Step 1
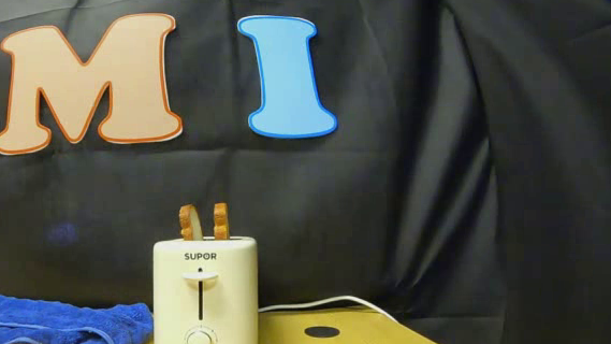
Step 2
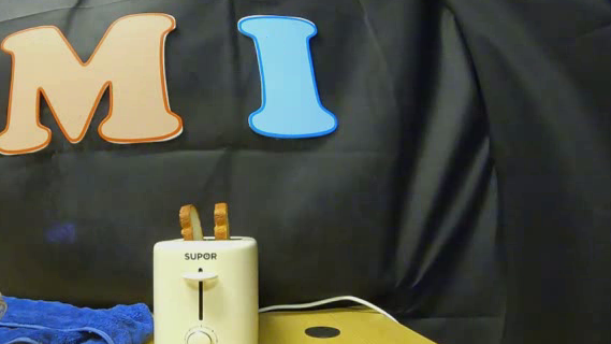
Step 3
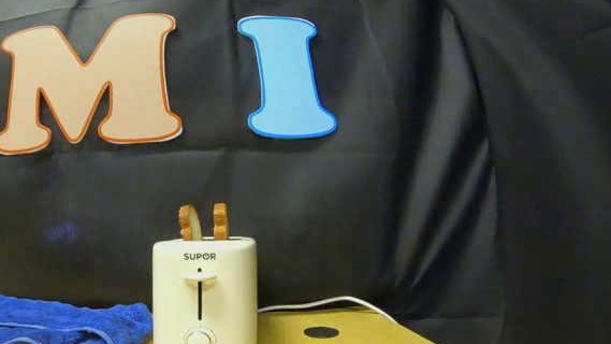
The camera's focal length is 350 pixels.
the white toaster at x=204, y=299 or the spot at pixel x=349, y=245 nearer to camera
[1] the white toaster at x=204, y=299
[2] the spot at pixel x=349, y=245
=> 1
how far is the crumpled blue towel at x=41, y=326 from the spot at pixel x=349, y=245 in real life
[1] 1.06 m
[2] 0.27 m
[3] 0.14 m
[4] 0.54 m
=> 4
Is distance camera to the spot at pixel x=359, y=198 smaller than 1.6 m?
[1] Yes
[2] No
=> 1
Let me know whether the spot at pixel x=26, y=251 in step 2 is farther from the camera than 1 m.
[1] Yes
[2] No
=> 2
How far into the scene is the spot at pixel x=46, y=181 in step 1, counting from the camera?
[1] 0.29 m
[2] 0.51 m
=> 2
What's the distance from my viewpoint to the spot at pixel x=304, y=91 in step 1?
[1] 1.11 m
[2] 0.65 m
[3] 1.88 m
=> 2
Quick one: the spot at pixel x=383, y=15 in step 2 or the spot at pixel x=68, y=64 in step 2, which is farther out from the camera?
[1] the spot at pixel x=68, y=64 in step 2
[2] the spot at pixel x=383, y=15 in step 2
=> 2
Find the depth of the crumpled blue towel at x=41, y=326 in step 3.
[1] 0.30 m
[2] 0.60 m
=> 1
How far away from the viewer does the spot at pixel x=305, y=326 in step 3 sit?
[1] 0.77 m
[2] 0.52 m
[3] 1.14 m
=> 2
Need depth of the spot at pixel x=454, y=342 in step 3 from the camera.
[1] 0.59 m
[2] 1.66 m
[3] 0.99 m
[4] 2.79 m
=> 1
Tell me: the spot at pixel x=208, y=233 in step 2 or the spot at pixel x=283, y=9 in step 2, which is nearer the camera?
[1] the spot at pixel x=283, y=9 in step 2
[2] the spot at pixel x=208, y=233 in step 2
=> 2
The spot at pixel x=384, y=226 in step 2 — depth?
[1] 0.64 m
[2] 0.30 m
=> 1
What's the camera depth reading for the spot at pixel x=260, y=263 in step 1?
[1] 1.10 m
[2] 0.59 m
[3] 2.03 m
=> 2
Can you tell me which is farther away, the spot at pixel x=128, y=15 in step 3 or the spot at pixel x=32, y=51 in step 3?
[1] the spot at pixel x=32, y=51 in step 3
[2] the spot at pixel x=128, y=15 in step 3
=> 2
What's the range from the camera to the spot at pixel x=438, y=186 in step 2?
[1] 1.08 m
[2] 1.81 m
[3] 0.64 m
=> 3
